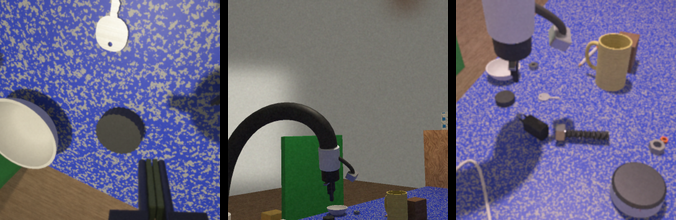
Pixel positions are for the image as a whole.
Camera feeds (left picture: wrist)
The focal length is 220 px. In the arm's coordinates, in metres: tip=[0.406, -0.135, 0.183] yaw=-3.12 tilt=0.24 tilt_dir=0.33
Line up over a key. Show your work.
Key: at (112, 30)
Where the gripper would land: (168, 98)
Gap right in the image: about -0.048 m
Gap up in the image: about 0.053 m
Image right, in the arm's axes = (cos(yaw), sin(yaw)) = (cos(-3.12), sin(-3.12)) = (-1.000, -0.022)
Image up, in the arm's axes = (-sin(yaw), cos(yaw)) = (0.022, -1.000)
Move = gap right * image right + gap up * image up = -0.048 * (-1.000, -0.022) + 0.053 * (0.022, -1.000) = (0.049, -0.052) m
New position = tip + move = (0.406, -0.135) + (0.049, -0.052) = (0.455, -0.187) m
Distance to move = sqrt(0.049^2 + (-0.052)^2) = 0.071 m
Lined up to begin with (within 0.02 m)? 0.071 >= 0.02, so no
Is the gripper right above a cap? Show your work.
Cap: at (120, 130)
Where the gripper would land: (168, 98)
Gap right in the image: about -0.039 m
Gap up in the image: about -0.032 m
Image right, in the arm's axes = (cos(yaw), sin(yaw)) = (cos(-3.12), sin(-3.12)) = (-1.000, -0.022)
Image up, in the arm's axes = (-sin(yaw), cos(yaw)) = (0.022, -1.000)
Move = gap right * image right + gap up * image up = -0.039 * (-1.000, -0.022) + (-0.032) * (0.022, -1.000) = (0.038, 0.033) m
New position = tip + move = (0.406, -0.135) + (0.038, 0.033) = (0.444, -0.102) m
Distance to move = sqrt(0.038^2 + 0.033^2) = 0.050 m
Lined up (within 0.02 m)? 0.050 >= 0.02, so no
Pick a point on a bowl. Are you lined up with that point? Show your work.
Bowl: at (20, 132)
Where the gripper would land: (168, 98)
Gap right in the image: about -0.160 m
Gap up in the image: about -0.063 m
Image right, in the arm's axes = (cos(yaw), sin(yaw)) = (cos(-3.12), sin(-3.12)) = (-1.000, -0.022)
Image up, in the arm's axes = (-sin(yaw), cos(yaw)) = (0.022, -1.000)
Move = gap right * image right + gap up * image up = -0.160 * (-1.000, -0.022) + (-0.063) * (0.022, -1.000) = (0.159, 0.067) m
New position = tip + move = (0.406, -0.135) + (0.159, 0.067) = (0.565, -0.068) m
Distance to move = sqrt(0.159^2 + 0.067^2) = 0.173 m
Lined up (within 0.02 m)? 0.173 >= 0.02, so no
